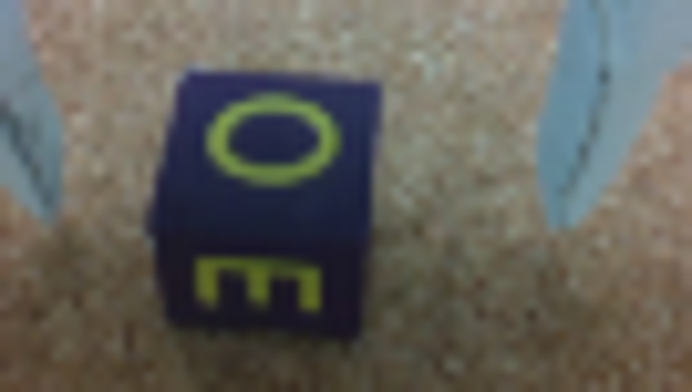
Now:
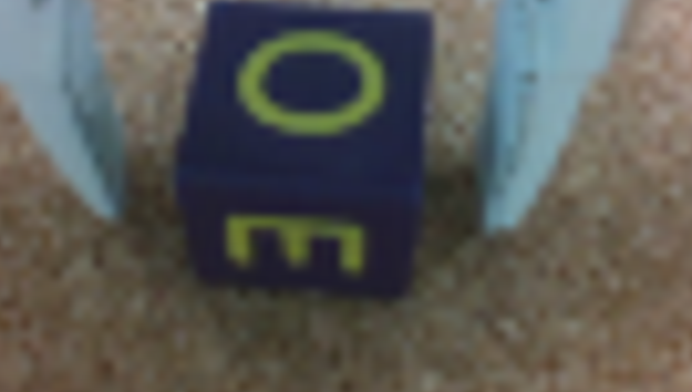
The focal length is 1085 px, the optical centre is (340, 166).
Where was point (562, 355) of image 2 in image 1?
[501, 388]
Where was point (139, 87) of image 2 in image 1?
[117, 152]
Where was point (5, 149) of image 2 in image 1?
out of view
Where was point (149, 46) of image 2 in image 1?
[129, 121]
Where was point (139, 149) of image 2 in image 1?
[118, 209]
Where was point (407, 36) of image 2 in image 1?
[358, 99]
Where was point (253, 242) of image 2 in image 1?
[220, 283]
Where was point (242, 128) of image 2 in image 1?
[210, 180]
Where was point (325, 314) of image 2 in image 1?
[286, 353]
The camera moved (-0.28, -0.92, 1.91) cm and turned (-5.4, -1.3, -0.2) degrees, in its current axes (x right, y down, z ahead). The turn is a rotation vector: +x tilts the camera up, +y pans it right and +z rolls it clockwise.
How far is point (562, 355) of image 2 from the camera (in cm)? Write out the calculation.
Same point in image 1: (501, 388)
Lens distortion: small
Corrected for the turn = (501, 388) rotated by (5.4, 1.3, 0.2) degrees = (523, 284)
Disparity in y = 284 - 355 = -71 px
Pixels from centre = 284 - 166 = 118 px
Depth = (focal length * move down - pixels from centre * move ahead) / disparity = (1085 * (-0.92) - 118 * 1.91) / (-71) = (-998.2 - 225.38) / (-71) = -1223.58 / (-71) = 17.2 cm
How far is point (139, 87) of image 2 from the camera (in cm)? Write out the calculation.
Same point in image 1: (117, 152)
Lens distortion: small
Corrected for the turn = (117, 152) rotated by (5.4, 1.3, 0.2) degrees = (142, 49)
Disparity in y = 49 - 87 = -38 px
Pixels from centre = 49 - 166 = -117 px
Depth = (focal length * move down - pixels from centre * move ahead) / disparity = (1085 * (-0.92) - (-117) * 1.91) / (-38) = (-998.2 - (-223.47)) / (-38) = -774.73 / (-38) = 20.4 cm
